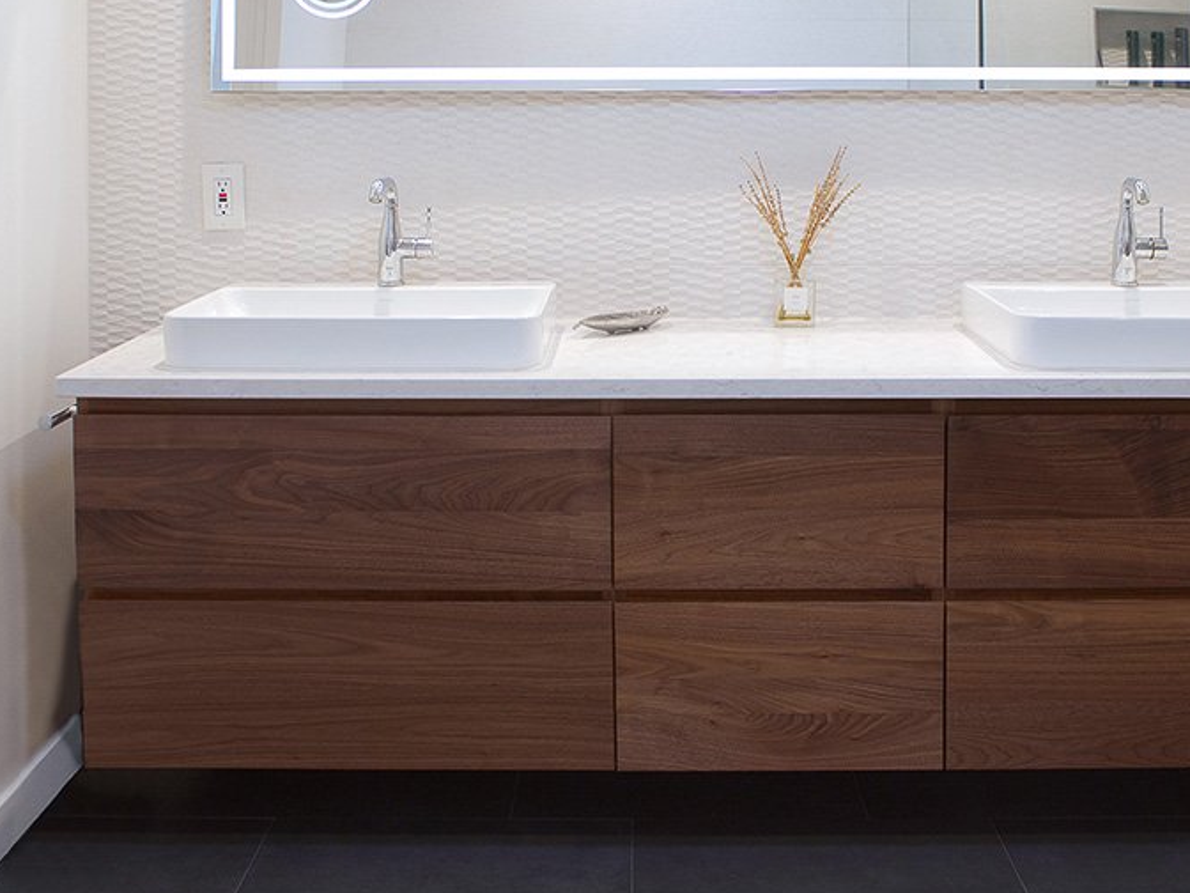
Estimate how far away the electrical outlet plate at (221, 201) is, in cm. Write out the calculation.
Edge pixels: (222, 163), (224, 231)
True size ≈ 11.8 cm
Apparent size = √((224 − 222)² + (231 − 163)²) = 68 px
Focal length ≈ 1440 px
Distance = focal length × true size / apparent size = 1440 × 11.8 / 68 = 249.9 cm
